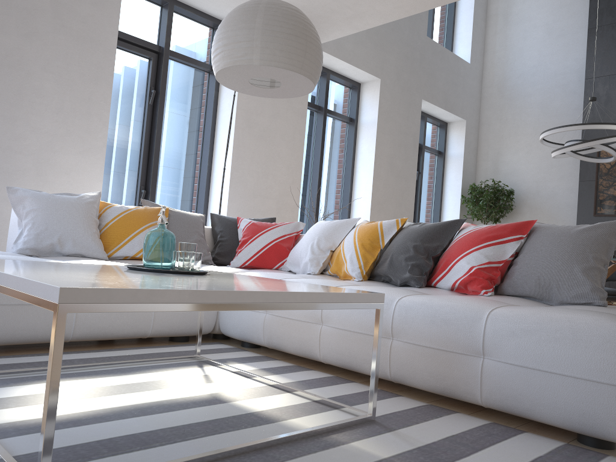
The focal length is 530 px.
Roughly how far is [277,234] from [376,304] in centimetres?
216

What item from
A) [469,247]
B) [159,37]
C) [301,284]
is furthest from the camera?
[159,37]

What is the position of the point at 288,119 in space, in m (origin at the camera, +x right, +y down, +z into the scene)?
(-0.22, -1.25, 5.97)

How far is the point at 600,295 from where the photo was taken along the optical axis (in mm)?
2331

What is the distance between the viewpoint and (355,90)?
7.36m

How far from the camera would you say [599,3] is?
24.8 ft

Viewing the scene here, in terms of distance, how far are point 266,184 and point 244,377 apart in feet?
12.0

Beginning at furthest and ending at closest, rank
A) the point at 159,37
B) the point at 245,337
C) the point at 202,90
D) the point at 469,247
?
the point at 202,90, the point at 159,37, the point at 245,337, the point at 469,247

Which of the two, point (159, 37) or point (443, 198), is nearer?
point (159, 37)

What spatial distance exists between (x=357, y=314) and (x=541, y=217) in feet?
22.0

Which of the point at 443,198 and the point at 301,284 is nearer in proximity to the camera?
the point at 301,284

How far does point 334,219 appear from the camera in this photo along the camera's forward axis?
7.23 m

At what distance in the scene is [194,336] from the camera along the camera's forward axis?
3.31 m

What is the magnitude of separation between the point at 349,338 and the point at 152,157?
3494 millimetres

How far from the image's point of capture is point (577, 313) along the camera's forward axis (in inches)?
73.3

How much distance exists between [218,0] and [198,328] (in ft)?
12.6

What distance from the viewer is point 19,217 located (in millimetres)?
3159

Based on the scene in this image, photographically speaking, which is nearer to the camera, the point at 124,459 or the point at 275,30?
the point at 124,459

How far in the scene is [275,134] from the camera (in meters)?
5.84

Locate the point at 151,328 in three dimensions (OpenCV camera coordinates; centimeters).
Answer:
(-83, 52, 283)

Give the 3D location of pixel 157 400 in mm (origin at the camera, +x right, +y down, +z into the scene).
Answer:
(-518, 584, 1834)

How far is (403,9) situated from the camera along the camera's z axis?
202 inches

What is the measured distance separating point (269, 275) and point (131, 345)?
0.82 metres
